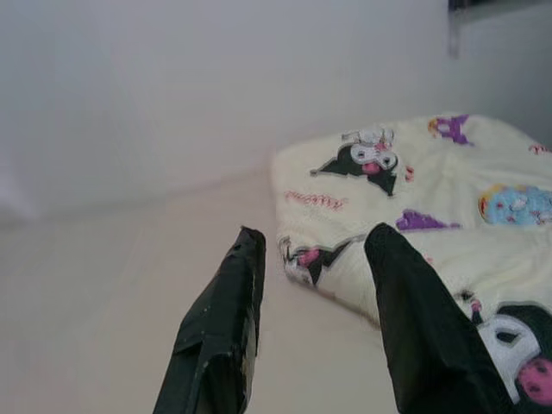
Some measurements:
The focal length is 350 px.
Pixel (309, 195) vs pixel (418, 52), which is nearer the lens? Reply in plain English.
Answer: Pixel (309, 195), I think.
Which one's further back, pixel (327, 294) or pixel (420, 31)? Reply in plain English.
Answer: My answer is pixel (420, 31).
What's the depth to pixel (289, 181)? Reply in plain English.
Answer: Pixel (289, 181) sits about 858 mm away.
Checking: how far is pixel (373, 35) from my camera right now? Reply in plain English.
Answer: About 903 mm from the camera.
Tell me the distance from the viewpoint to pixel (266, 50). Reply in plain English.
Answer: 894 mm or so.
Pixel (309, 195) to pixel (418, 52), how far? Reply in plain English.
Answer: Around 510 mm.
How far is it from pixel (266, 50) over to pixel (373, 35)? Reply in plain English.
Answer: Just about 278 mm.
